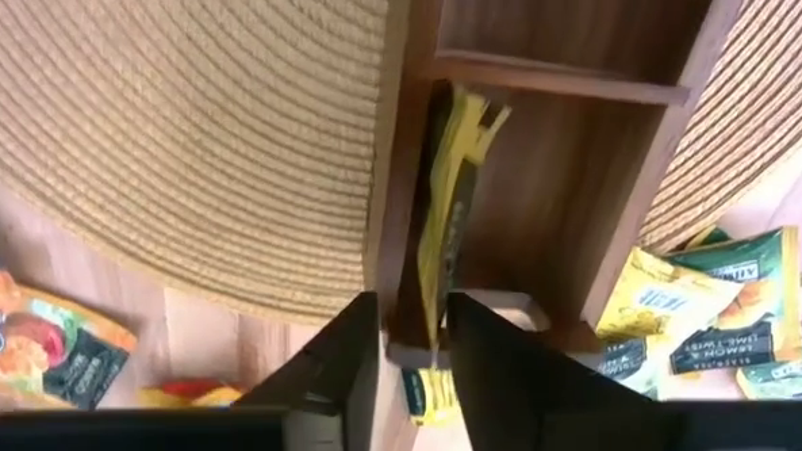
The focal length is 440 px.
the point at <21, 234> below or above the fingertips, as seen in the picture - Above.
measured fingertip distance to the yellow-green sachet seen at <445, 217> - 26mm.
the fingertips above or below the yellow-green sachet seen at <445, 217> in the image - Below.
